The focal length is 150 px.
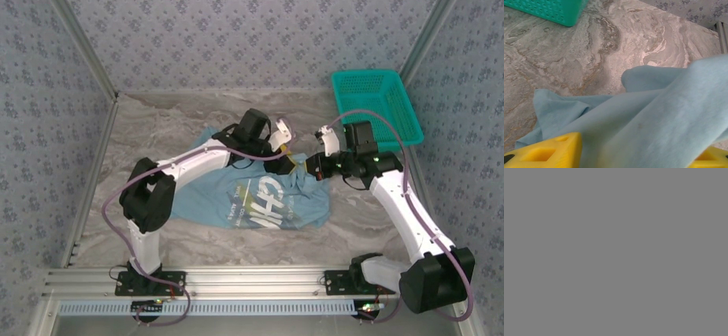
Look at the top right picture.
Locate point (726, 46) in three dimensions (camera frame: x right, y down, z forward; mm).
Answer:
(328, -112, 441)

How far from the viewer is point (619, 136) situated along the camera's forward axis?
78 millimetres

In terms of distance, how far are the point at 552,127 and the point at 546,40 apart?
7.12 inches

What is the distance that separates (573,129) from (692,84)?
0.270 feet

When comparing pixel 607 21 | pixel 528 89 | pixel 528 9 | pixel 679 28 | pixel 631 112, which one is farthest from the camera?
pixel 679 28

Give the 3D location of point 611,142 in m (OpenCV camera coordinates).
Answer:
(-0.002, 0.032, 0.082)

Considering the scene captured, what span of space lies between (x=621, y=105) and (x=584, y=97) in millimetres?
168

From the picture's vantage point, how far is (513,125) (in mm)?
215

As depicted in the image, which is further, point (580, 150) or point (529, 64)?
point (529, 64)

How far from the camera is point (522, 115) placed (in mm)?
224

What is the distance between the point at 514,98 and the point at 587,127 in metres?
0.193

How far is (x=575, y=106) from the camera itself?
218 mm

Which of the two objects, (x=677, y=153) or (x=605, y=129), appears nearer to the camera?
(x=677, y=153)

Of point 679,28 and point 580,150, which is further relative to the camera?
point 679,28

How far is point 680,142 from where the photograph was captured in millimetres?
55

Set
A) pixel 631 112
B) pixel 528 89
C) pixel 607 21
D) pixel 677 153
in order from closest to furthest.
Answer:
pixel 677 153 < pixel 631 112 < pixel 528 89 < pixel 607 21

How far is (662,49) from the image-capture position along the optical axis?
367 mm

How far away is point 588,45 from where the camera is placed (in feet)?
1.039

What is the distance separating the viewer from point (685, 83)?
0.197 ft

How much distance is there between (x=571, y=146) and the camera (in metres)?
0.076

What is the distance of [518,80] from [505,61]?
0.145 ft

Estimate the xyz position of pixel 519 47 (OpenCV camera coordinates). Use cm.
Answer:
(-17.9, -6.8, 27.6)

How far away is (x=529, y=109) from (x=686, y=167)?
23.6cm
